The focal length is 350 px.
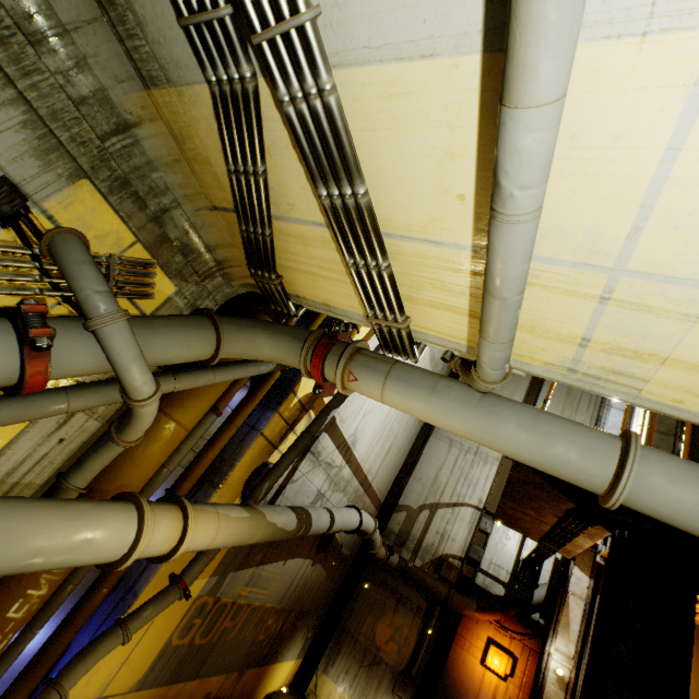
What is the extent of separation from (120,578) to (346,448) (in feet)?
18.4

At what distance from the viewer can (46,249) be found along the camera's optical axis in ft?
9.09

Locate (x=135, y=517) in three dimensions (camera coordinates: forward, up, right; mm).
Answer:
(3131, -1502, -1913)

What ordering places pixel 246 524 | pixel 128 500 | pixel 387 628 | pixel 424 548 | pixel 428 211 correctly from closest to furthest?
1. pixel 428 211
2. pixel 128 500
3. pixel 246 524
4. pixel 387 628
5. pixel 424 548

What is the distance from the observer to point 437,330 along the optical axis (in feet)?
10.5

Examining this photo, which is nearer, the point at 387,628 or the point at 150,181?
the point at 150,181

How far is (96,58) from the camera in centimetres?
272

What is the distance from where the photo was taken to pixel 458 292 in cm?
271

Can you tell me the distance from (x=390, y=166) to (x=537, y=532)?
10.2 m

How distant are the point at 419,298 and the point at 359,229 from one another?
82cm

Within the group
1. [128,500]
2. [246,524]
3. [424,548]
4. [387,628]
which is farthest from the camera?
[424,548]

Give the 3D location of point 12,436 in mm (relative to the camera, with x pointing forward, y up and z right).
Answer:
(3129, -777, -3016)

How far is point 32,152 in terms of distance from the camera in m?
2.70

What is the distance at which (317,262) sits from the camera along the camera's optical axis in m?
3.40

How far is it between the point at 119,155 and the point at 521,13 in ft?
11.0

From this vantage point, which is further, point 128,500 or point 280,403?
point 280,403

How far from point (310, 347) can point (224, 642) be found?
279 inches

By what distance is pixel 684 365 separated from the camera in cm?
217

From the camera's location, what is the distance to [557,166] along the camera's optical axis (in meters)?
1.72

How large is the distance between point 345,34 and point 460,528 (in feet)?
47.3

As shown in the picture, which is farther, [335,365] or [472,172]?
[335,365]

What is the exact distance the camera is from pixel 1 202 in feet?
8.38

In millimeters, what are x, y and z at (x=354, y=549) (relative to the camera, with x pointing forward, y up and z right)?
(12602, -7226, 177)
